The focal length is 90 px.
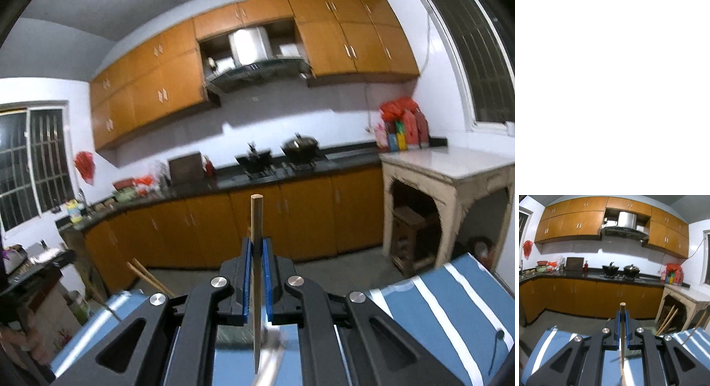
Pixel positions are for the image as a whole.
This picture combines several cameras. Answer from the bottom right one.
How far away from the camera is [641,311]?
161.5cm

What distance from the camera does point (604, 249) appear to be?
1777 mm

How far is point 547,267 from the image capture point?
1602 millimetres

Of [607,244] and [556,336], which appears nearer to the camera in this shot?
[556,336]

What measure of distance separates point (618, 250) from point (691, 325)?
2.165 m

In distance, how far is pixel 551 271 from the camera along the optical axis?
152.4cm

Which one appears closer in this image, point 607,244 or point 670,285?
point 670,285

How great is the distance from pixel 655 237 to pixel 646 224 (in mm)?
439

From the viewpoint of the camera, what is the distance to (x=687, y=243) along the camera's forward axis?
55.59 inches

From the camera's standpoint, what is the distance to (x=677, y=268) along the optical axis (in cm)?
168.3

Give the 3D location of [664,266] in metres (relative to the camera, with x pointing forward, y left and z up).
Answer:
(1.935, -1.231, 0.616)

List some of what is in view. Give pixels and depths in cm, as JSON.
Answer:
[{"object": "dark countertop", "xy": [593, 275], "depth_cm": 150.4}, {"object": "steel range hood", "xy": [624, 229], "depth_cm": 126.6}, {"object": "floor", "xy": [571, 318], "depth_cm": 148.5}]

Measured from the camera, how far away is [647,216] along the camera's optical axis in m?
1.258

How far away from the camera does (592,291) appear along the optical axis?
1.435 m

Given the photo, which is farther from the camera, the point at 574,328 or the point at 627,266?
the point at 627,266

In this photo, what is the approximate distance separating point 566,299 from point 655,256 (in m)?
2.101

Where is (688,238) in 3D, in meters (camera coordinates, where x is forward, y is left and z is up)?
(1.371, -1.801, 1.320)

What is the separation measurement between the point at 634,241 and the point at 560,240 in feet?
5.561
